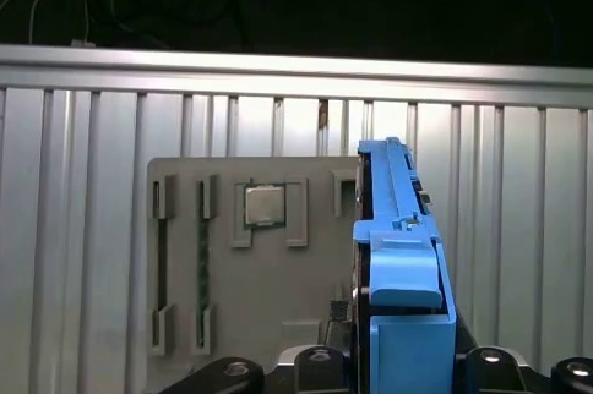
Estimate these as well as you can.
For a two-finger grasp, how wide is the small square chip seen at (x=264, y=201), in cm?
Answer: Best guess: 3.2 cm.
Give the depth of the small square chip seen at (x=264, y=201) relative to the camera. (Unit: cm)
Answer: The camera is 40.8 cm from the small square chip seen at (x=264, y=201).
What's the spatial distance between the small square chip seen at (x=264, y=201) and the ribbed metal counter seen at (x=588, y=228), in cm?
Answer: Best guess: 29.3 cm.
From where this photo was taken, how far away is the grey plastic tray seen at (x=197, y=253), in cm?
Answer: Close to 39.3 cm.
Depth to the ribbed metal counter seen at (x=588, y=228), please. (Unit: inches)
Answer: Its depth is about 17.4 in.
